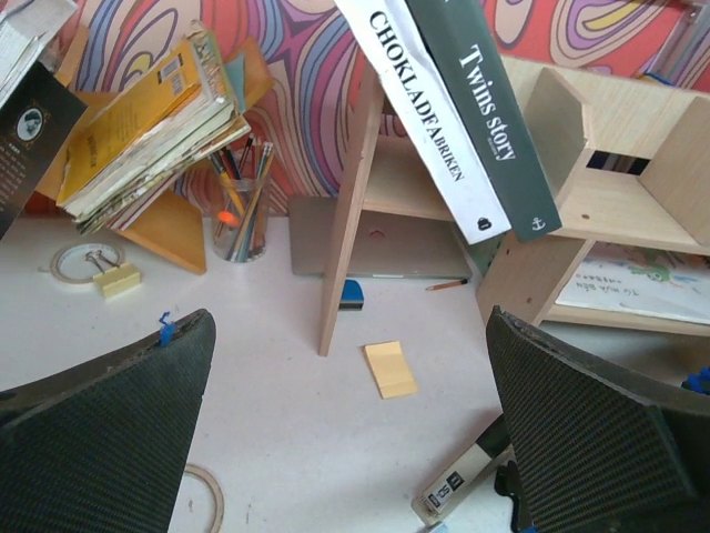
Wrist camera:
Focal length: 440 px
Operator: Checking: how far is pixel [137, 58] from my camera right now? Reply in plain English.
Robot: That's 61.7 cm.
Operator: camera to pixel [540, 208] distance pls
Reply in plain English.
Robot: About 37.6 cm.
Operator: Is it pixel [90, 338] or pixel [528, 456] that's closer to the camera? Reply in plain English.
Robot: Pixel [528, 456] is nearer the lens.
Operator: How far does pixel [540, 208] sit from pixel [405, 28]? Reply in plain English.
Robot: My estimate is 19.3 cm.
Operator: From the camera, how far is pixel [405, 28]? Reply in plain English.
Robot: Approximately 27.2 cm.
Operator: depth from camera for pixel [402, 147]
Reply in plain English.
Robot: Roughly 50.9 cm.
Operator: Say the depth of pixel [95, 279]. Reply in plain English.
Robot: It's roughly 57.7 cm from the lens.
